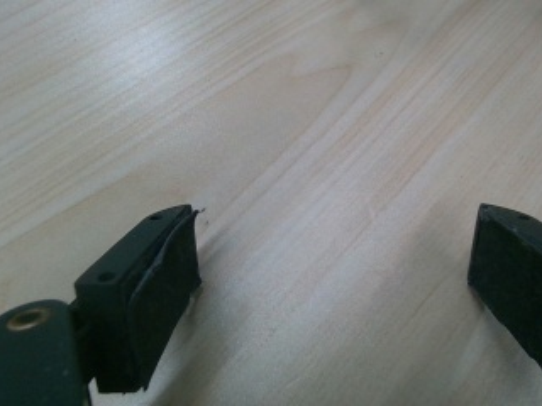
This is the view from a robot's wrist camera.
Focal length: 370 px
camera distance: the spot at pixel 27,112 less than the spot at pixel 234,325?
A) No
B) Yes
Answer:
A) No
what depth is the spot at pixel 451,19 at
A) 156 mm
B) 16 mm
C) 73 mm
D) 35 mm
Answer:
A) 156 mm
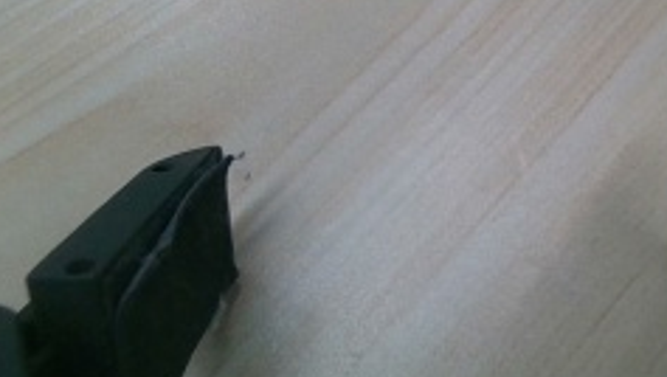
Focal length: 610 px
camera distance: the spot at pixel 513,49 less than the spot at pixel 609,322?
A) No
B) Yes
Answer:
A) No
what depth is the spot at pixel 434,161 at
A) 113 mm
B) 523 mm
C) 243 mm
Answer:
A) 113 mm
